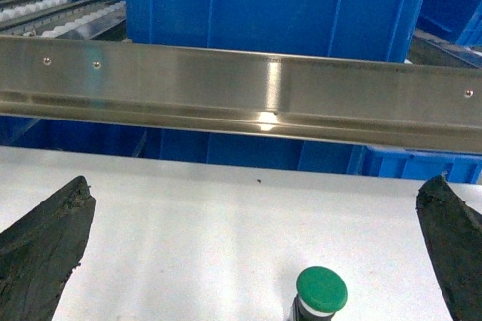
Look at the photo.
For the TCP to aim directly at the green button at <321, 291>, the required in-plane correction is 0.063 m to the right and 0.198 m down.
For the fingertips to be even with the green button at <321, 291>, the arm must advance 0.107 m.
